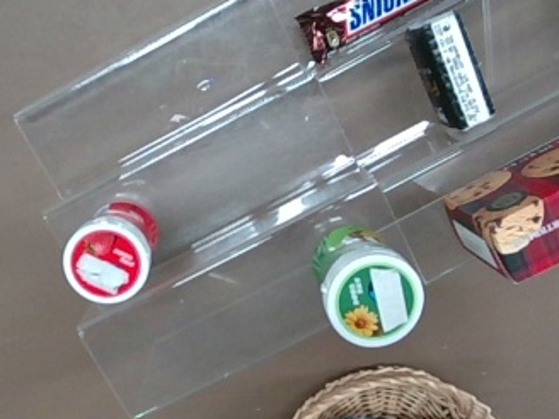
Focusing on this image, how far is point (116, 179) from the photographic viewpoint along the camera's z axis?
0.571 meters

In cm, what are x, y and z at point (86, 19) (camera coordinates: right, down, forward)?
(-15.8, -15.5, 55.1)

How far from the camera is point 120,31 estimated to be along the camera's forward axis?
0.554 meters

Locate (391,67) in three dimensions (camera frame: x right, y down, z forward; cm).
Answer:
(9.3, -11.9, 57.9)

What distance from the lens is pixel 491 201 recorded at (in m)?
0.427

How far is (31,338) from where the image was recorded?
0.600 meters

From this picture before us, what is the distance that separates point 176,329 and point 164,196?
0.115 meters

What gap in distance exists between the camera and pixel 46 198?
575mm

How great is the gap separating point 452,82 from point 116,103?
267mm

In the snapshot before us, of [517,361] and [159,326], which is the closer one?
[159,326]

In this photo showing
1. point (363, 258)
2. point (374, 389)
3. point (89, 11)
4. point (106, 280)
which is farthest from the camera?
point (374, 389)

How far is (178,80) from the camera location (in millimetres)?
559

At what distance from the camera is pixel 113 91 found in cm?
55.7

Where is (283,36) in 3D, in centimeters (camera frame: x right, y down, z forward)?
(0.3, -14.2, 56.2)

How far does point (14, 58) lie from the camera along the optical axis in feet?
1.810

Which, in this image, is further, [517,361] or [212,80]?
[517,361]

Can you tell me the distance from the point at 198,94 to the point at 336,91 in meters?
0.118

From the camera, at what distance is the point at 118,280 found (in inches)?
16.09

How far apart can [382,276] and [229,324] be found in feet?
0.622

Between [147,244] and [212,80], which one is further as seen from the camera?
[212,80]

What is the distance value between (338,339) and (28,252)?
0.289 metres

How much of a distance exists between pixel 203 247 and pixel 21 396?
0.224 meters

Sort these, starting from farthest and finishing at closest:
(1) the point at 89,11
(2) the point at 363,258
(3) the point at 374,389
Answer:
(3) the point at 374,389 → (1) the point at 89,11 → (2) the point at 363,258
